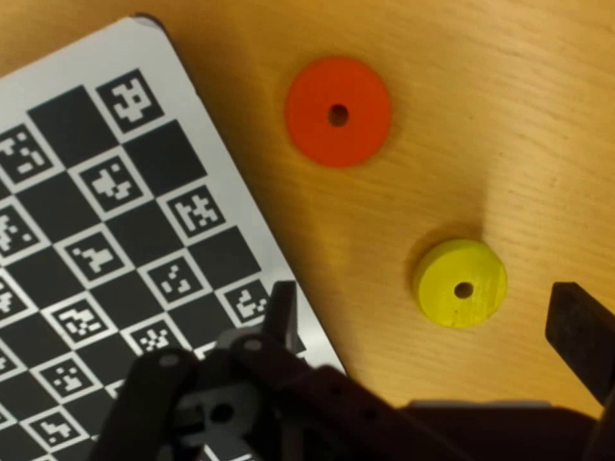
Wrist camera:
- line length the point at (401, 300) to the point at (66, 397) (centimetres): 14
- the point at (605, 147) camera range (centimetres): 17
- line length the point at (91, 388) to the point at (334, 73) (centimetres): 15
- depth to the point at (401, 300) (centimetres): 20
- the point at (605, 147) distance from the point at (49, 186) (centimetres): 20
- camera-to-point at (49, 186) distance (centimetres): 16
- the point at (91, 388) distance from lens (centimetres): 19
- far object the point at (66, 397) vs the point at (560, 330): point at (66, 397)
